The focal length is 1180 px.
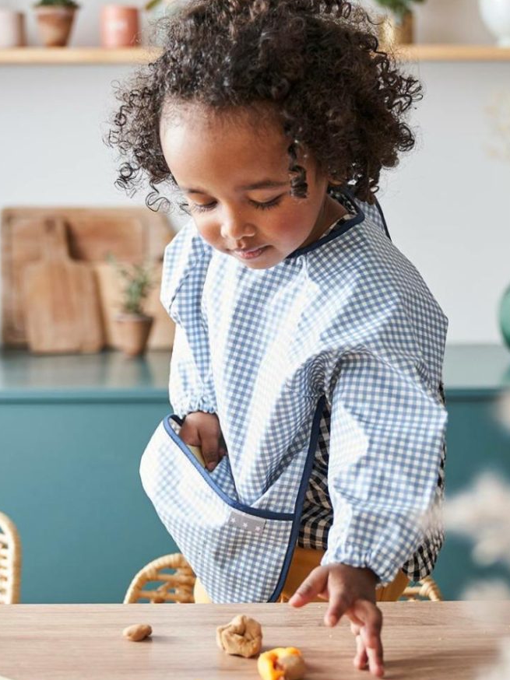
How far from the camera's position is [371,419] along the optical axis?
1231mm

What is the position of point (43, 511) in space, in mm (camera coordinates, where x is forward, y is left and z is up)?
(2389, 426, -345)

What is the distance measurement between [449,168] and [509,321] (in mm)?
446

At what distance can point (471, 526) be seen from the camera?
0.43 meters

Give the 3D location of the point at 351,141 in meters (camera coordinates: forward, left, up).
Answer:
(1.33, -0.11, 0.23)

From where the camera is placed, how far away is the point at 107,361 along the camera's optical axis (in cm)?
270

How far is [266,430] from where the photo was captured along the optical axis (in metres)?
1.35

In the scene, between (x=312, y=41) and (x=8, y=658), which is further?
(x=312, y=41)

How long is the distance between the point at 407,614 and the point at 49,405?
1322mm

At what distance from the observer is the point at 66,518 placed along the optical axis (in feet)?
7.83

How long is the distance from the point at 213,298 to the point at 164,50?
32 centimetres

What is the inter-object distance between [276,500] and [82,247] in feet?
5.37

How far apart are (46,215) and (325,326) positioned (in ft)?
5.60

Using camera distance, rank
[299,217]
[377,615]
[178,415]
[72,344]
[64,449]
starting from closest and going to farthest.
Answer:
[377,615]
[299,217]
[178,415]
[64,449]
[72,344]

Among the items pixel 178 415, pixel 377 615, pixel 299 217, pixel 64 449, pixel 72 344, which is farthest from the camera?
pixel 72 344

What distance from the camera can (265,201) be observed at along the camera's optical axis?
1.24 meters

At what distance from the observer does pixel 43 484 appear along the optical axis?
2.38 meters

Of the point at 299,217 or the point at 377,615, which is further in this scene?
the point at 299,217

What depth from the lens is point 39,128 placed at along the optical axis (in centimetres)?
287

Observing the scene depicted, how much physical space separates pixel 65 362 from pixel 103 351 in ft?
0.58

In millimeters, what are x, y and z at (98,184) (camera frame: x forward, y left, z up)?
(2866, 382, 379)

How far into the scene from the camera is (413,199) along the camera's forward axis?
2830 millimetres

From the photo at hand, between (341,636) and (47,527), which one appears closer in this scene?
(341,636)
